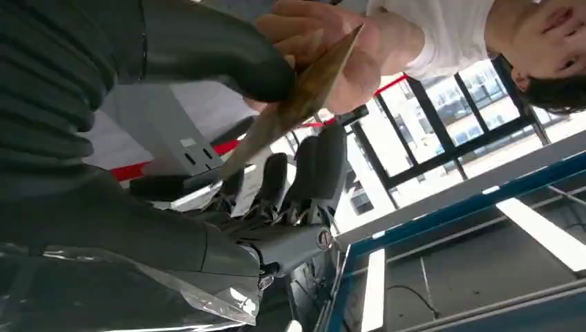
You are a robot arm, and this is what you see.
What's the depth to the surface at [535, 232]? Roughly is fine. Write numbers in words.
Two hundred thirty-one centimetres.
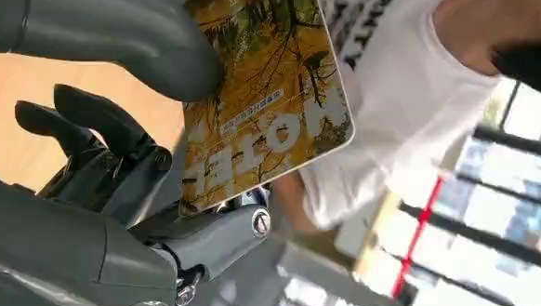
What's the depth to the surface at [373, 242]? Roughly is fine. Write numbers in words.
Two hundred forty-two centimetres.
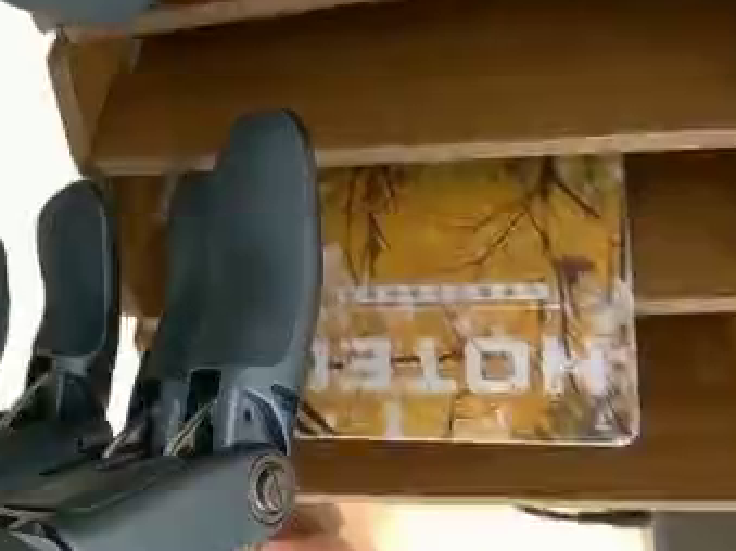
What's the depth to the card at [474, 302]? Roughly is fine. Write numbers in words.
Fourteen centimetres.
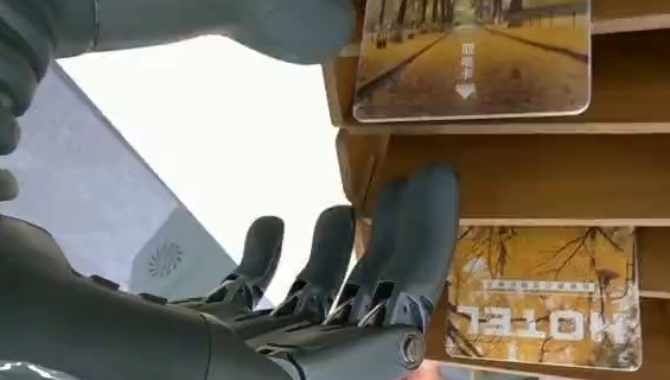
What's the depth to the surface at [465, 335]? Roughly is fine. Write numbers in words.
Fifteen centimetres.
